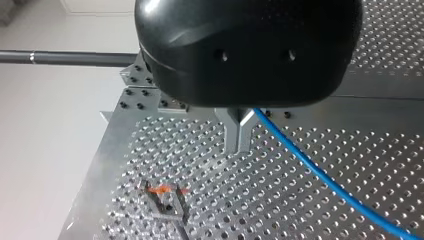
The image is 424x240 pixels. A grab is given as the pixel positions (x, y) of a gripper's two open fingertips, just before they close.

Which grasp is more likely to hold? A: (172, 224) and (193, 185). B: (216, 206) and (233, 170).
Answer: A

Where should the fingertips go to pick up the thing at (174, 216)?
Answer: [[128, 197], [203, 212]]

